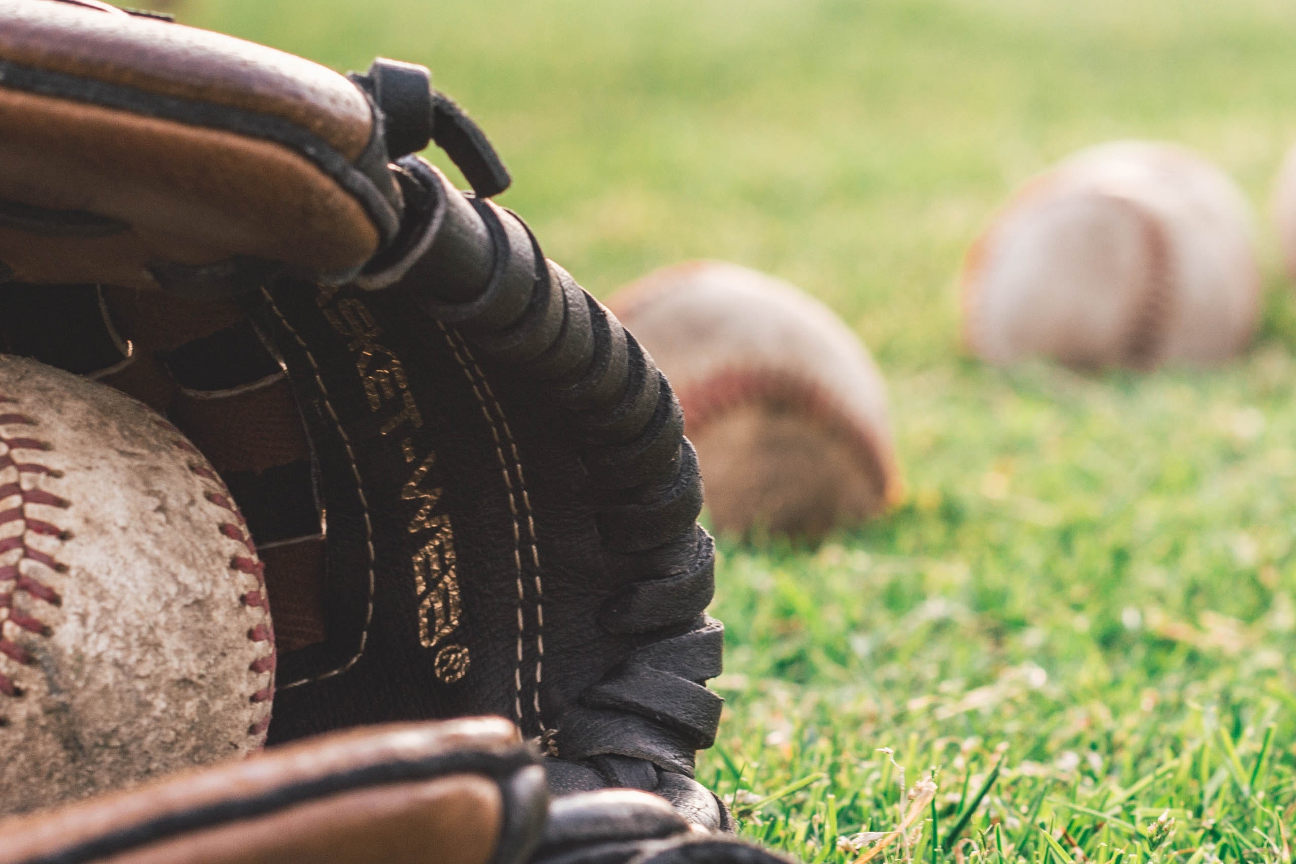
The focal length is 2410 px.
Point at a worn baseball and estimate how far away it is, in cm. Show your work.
Pixel: (1115, 264)
Edges: (962, 291), (1252, 241)
Apparent size = √((1252 − 962)² + (291 − 241)²) = 294 px
Real size ≈ 8.5 cm
Distance = focal length × real size / apparent size = 2410 × 8.5 / 294 = 69.7 cm
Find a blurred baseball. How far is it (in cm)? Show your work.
Pixel: (768, 397)
Edges: (667, 268), (863, 519)
Apparent size = √((863 − 667)² + (519 − 268)²) = 318 px
Real size ≈ 6.3 cm
Distance = focal length × real size / apparent size = 2410 × 6.3 / 318 = 47.7 cm
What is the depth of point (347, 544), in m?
0.32
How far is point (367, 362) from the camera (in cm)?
30.6
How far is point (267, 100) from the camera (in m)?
0.24
